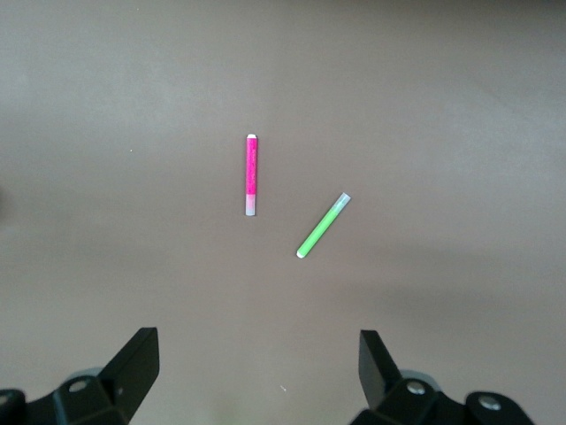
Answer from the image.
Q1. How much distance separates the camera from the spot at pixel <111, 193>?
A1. 586 mm

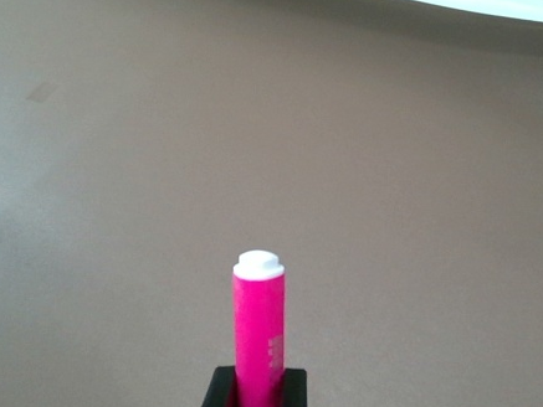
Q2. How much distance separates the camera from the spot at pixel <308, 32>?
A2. 512 mm

